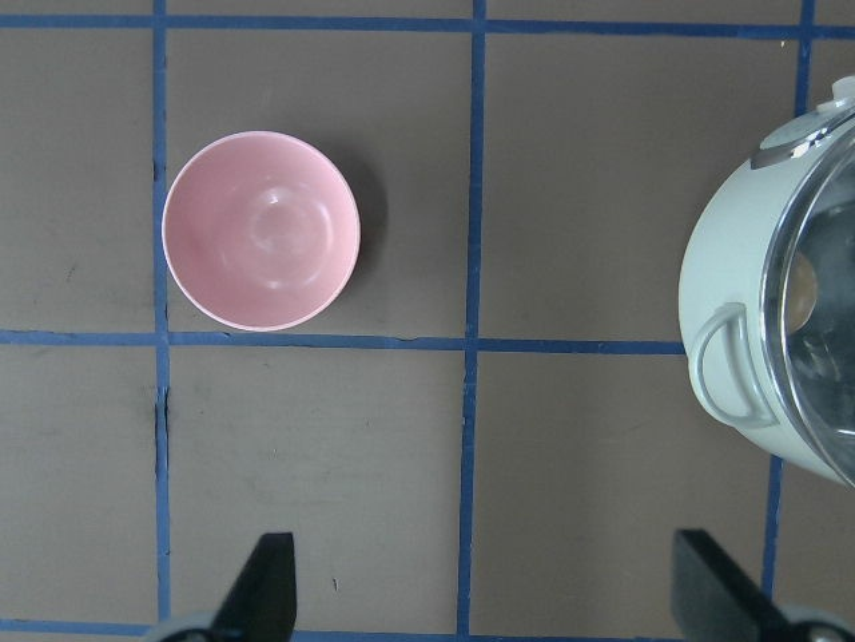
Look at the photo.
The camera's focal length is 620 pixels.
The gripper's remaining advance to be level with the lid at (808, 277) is 0.267 m.
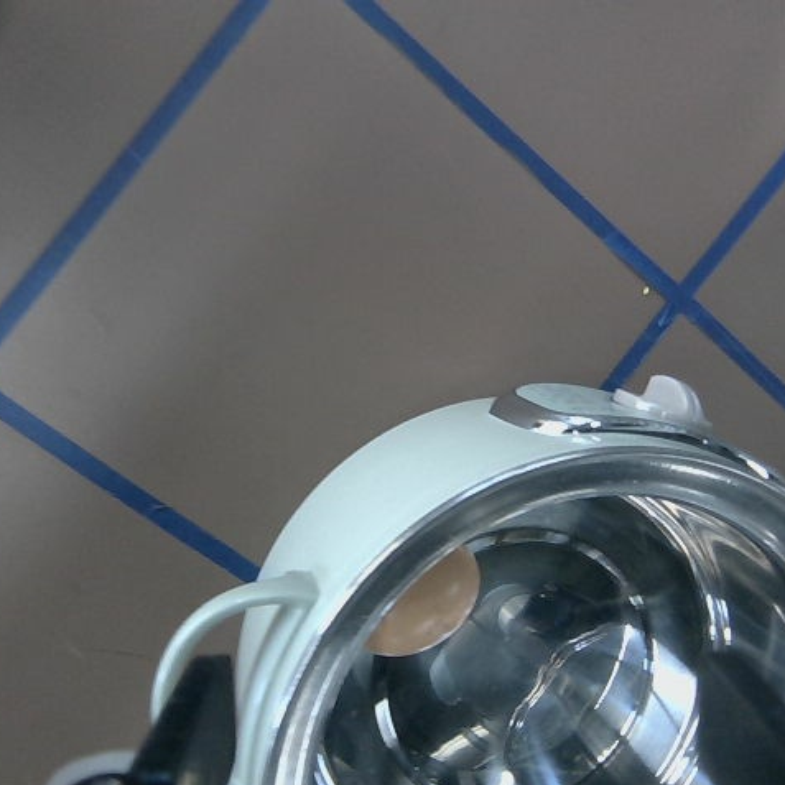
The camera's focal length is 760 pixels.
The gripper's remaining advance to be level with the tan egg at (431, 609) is 0.145 m.
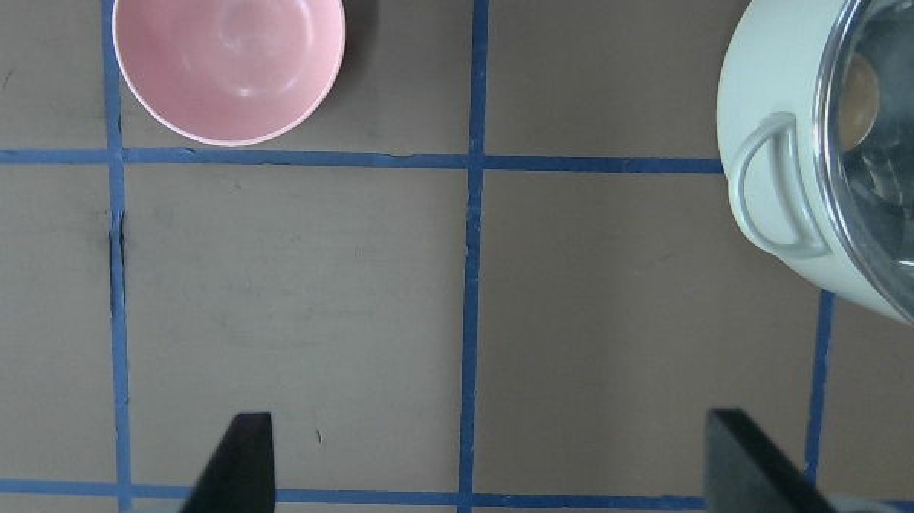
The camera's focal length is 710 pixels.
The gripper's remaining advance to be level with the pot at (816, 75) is 0.192 m.
